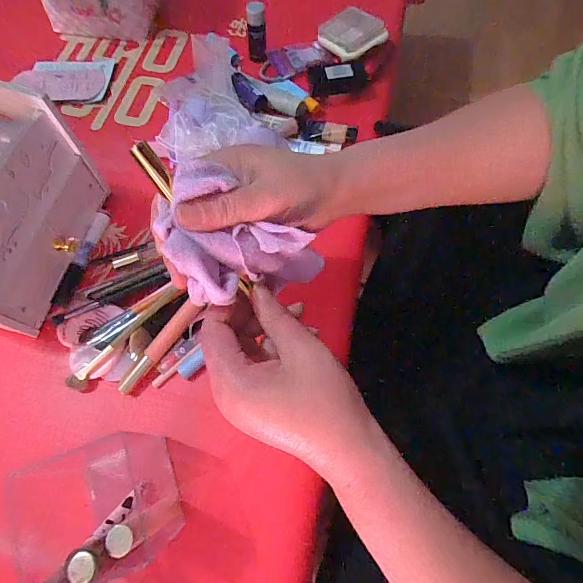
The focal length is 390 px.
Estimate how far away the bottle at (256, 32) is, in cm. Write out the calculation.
Opposite edges: (255, 0), (258, 63)
Real size ≈ 7.9 cm
Apparent size = √((258 - 255)² + (63 - 0)²) = 63 px
Depth = focal length × real size / apparent size = 390 × 7.9 / 63 = 48.9 cm
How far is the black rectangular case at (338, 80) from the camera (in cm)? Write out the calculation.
Opposite edges: (308, 83), (368, 75)
Real size ≈ 7.5 cm
Apparent size = √((368 - 308)² + (83 - 75)²) = 61 px
Depth = focal length × real size / apparent size = 390 × 7.5 / 61 = 48.0 cm
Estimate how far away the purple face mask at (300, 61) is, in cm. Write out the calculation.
Opposite edges: (261, 68), (331, 56)
Real size ≈ 9.5 cm
Apparent size = √((331 - 261)² + (68 - 56)²) = 71 px
Depth = focal length × real size / apparent size = 390 × 9.5 / 71 = 52.2 cm
